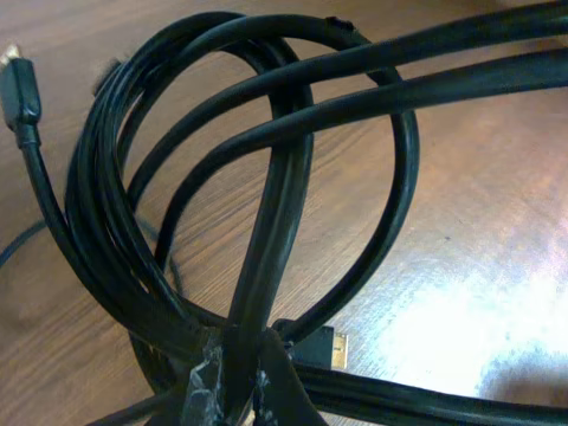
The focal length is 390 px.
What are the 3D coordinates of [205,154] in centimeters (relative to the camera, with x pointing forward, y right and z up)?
(35.6, -7.4, 5.5)

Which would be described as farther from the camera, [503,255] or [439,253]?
[503,255]

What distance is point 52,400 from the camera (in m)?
0.226

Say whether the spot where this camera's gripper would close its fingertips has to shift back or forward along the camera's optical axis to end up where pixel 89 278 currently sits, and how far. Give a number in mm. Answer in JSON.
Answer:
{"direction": "forward", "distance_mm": 23}

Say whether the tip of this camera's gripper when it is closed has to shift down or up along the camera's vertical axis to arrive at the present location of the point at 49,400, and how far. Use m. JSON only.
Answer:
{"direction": "down", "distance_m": 0.084}

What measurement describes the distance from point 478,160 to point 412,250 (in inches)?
6.98

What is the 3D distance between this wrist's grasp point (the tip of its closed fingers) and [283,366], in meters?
0.024

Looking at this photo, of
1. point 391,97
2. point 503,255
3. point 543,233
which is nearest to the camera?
point 391,97

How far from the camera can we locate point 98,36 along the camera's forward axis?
39.1 centimetres

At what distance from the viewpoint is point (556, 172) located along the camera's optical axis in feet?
1.683

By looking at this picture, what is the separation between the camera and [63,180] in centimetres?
29.9

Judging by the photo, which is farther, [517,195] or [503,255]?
[517,195]

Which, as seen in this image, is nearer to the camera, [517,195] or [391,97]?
[391,97]

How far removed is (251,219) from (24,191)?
185 millimetres

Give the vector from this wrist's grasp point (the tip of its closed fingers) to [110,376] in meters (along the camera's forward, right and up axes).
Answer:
(0.148, -0.104, -0.075)

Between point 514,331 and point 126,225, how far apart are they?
14.67 inches

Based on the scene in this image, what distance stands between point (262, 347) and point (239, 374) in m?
0.010

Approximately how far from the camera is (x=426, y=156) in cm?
45.0

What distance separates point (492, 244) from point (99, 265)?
40.2 cm

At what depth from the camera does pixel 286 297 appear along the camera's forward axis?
31.1cm

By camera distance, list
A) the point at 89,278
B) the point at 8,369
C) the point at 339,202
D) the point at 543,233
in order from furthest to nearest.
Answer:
the point at 543,233 → the point at 339,202 → the point at 8,369 → the point at 89,278

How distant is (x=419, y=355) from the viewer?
0.324 meters

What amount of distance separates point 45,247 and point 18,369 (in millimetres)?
85

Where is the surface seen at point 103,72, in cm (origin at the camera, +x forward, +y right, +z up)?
(36.8, -18.1, 14.1)

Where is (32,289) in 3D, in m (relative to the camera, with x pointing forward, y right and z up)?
(0.253, -0.177, -0.054)

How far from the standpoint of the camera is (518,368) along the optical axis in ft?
1.146

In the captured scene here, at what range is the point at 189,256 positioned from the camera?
30.2cm
